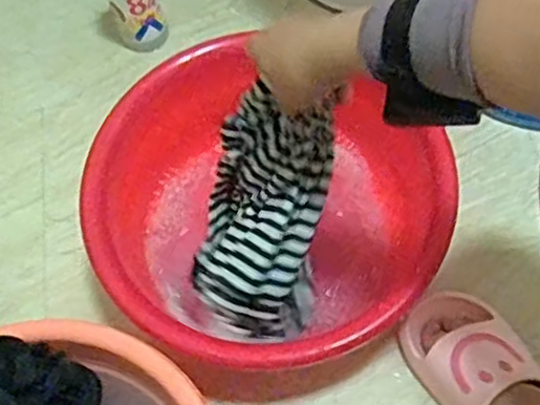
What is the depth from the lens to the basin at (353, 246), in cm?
74.3
